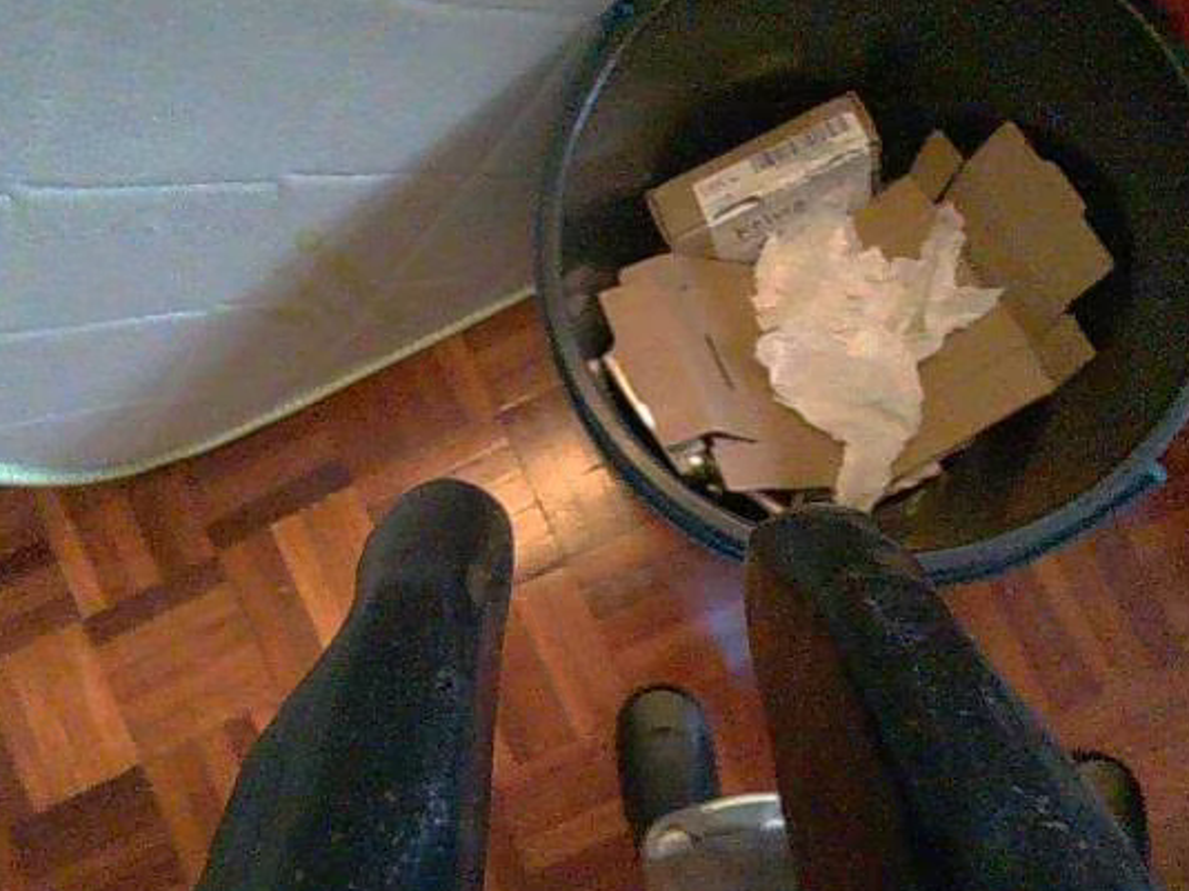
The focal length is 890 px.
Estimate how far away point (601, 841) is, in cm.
63.9
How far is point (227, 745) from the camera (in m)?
0.67
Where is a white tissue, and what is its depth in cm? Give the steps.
Location: (852, 316)
Edge pixels: (756, 273), (916, 366)
Span in pixels = √((916 − 756)² + (366 − 273)²) = 185 px
Actual span ≈ 10.1 cm
Distance from the camera = focal length × actual span ÷ span in pixels = 890 × 10.1 ÷ 185 = 48.6 cm
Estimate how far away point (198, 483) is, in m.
0.68
